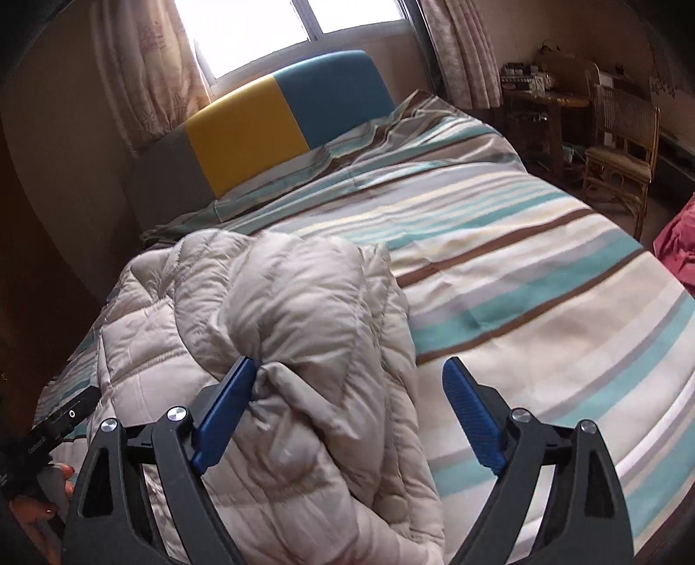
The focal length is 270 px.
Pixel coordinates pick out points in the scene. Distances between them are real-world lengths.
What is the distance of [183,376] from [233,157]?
2.997 ft

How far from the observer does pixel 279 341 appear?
0.383 ft

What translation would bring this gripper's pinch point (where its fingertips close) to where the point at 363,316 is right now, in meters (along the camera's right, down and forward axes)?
(0.006, -0.025, 0.001)

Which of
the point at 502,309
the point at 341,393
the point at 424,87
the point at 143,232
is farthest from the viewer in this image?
the point at 424,87

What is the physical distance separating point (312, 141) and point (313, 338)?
2.998ft

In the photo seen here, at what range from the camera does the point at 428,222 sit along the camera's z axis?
30.0cm

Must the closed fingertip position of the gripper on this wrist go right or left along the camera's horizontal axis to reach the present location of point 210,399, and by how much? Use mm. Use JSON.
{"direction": "left", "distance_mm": 48}

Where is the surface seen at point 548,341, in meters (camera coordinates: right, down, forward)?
(0.148, 0.036, 0.155)

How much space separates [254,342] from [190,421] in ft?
0.19

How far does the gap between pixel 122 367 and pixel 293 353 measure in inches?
4.60

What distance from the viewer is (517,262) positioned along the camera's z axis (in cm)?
21.4

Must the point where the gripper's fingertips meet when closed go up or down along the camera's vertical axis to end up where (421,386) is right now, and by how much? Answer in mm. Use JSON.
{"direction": "down", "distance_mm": 29}

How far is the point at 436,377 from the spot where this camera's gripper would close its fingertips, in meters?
0.08

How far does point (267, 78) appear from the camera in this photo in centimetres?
71.8

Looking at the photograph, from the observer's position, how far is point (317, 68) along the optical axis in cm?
72.3

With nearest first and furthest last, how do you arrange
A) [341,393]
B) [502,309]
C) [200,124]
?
[341,393], [502,309], [200,124]

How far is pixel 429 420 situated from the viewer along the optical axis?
157 mm

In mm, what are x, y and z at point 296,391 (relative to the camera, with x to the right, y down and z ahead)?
(-21, 41, 104)

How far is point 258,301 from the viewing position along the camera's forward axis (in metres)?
0.13

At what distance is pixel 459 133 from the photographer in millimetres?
562

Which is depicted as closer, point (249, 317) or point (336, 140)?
point (249, 317)

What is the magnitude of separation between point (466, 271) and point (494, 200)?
0.447ft

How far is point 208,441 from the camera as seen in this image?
2.52 inches

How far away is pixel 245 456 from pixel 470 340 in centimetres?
16.6

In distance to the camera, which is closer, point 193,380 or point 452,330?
point 193,380

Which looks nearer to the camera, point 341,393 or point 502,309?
point 341,393

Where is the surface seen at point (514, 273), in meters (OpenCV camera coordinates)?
(0.149, -0.017, 0.207)
